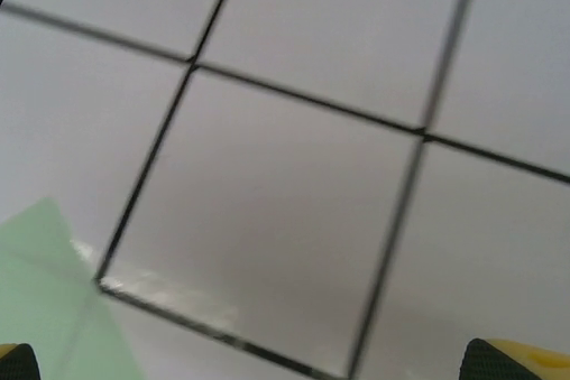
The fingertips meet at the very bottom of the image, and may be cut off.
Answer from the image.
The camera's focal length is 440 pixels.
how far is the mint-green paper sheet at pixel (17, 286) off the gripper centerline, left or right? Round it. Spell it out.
Four inches left.
